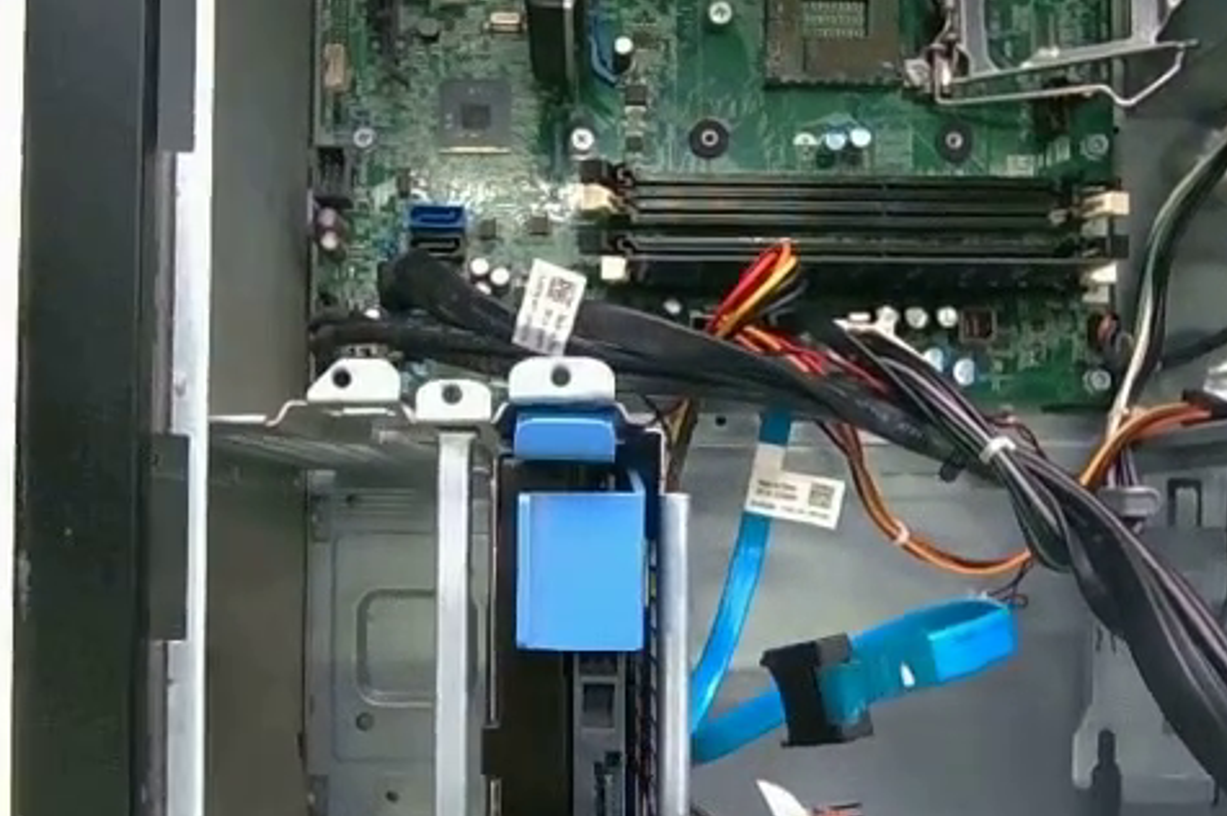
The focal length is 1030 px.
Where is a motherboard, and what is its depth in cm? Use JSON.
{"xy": [628, 73], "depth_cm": 31.3}
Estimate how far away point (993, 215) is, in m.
0.305
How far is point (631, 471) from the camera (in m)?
0.177
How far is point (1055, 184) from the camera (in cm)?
30.4
